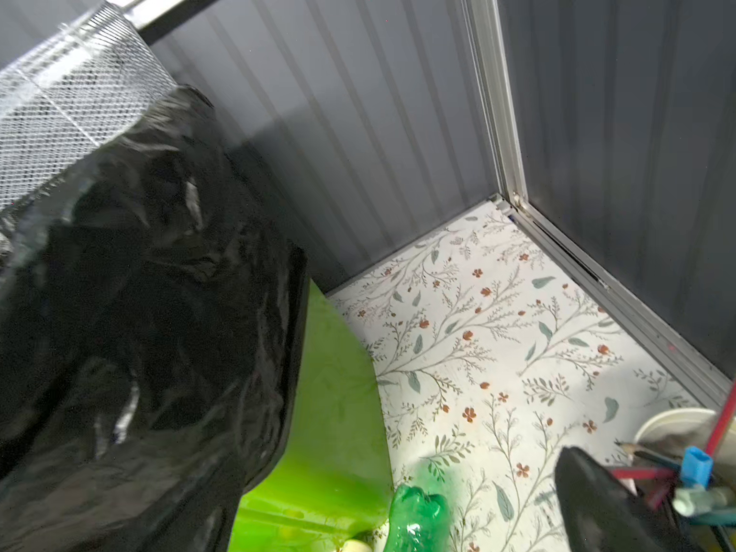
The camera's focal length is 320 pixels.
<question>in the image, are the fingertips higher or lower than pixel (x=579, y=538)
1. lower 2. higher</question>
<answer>2. higher</answer>
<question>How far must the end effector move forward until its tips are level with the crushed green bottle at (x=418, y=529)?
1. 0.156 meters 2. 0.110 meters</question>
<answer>2. 0.110 meters</answer>
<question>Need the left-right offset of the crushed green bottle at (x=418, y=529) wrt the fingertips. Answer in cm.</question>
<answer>right: 1.9 centimeters</answer>
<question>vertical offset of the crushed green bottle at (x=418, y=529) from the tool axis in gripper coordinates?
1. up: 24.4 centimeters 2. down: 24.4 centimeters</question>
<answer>2. down: 24.4 centimeters</answer>
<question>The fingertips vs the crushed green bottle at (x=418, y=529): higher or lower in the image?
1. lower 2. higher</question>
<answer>2. higher</answer>
